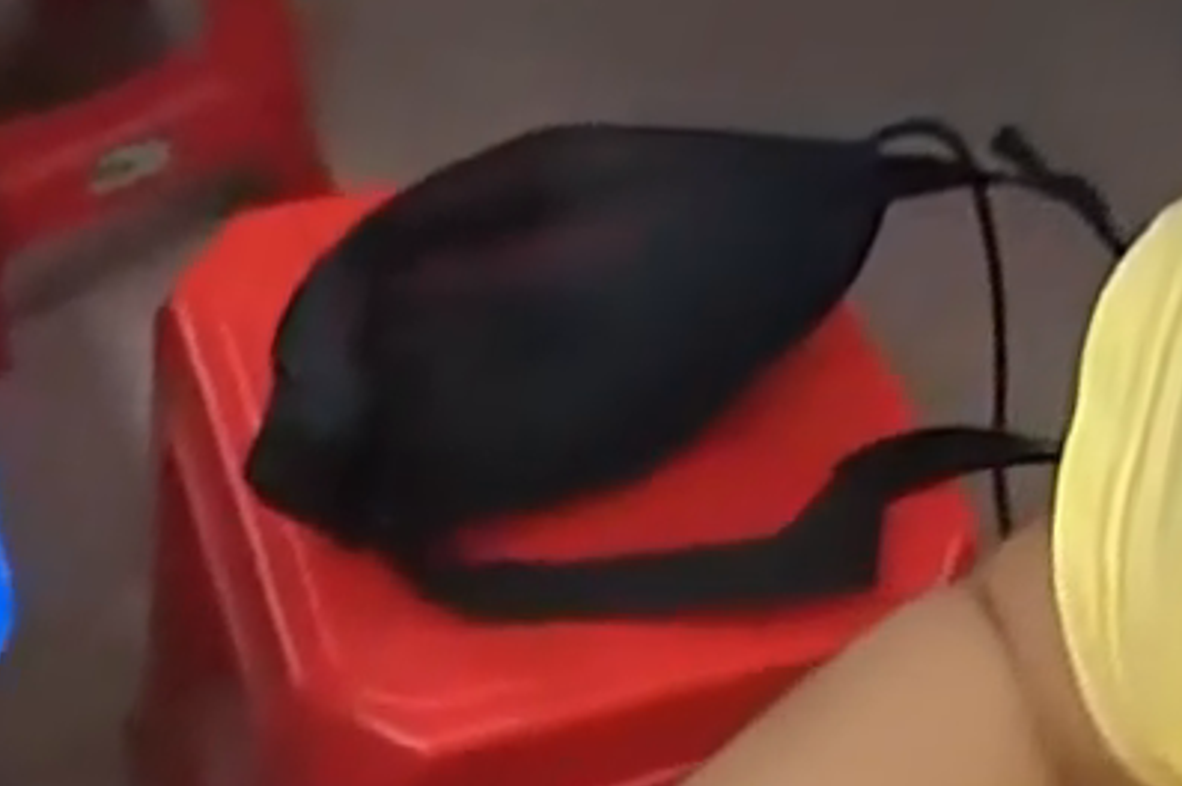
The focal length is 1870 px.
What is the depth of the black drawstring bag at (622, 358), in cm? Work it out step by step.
Endpoints: (244, 464), (1056, 447)
Physical size ≈ 30.8 cm
Size in the image = √((1056 − 244)² + (464 − 447)²) = 812 px
Depth = focal length × physical size / size in the image = 1870 × 30.8 / 812 = 70.9 cm
